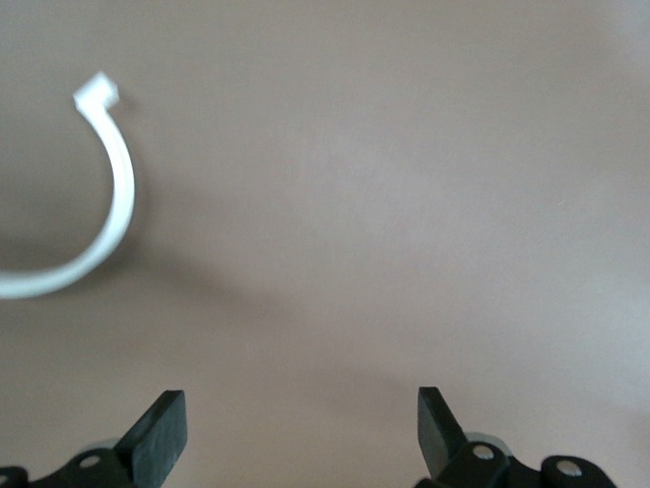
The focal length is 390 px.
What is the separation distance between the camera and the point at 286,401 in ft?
1.184

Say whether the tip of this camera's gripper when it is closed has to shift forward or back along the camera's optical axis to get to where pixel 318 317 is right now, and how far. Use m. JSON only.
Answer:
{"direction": "forward", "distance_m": 0.188}

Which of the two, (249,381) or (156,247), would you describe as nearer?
(156,247)

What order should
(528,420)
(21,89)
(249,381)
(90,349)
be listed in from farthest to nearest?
1. (528,420)
2. (249,381)
3. (90,349)
4. (21,89)

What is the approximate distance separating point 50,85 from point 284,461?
0.365 meters

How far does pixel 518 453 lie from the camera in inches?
17.28

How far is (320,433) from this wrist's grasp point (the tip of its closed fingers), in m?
0.241

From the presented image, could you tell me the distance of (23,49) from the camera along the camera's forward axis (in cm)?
26.5

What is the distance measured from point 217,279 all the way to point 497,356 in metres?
0.291

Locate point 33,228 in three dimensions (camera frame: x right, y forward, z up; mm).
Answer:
(-217, 286, 15)

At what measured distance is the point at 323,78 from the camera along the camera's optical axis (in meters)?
0.314

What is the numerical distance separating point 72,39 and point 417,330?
36.2cm

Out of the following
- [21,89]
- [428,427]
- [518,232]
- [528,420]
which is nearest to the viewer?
[428,427]

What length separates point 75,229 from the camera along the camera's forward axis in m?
0.293

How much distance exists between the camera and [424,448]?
0.141 m

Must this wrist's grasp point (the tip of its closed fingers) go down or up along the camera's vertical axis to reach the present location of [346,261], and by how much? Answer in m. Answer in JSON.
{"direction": "up", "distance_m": 0.050}

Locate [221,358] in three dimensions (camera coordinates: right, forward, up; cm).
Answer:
(-9.2, 33.9, -9.5)

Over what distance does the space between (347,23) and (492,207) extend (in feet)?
0.678

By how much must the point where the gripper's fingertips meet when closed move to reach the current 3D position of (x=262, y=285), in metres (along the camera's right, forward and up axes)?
(-0.045, 0.171, 0.031)

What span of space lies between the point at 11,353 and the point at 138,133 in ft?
0.638

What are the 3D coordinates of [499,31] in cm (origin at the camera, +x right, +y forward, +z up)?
(14.9, 33.9, 18.9)

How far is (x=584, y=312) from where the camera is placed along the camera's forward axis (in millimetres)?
422

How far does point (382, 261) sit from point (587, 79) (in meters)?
0.260

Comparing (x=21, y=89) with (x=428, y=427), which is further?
(x=21, y=89)

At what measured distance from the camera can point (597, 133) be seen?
382 mm

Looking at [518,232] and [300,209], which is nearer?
[300,209]

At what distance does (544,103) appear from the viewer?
362mm
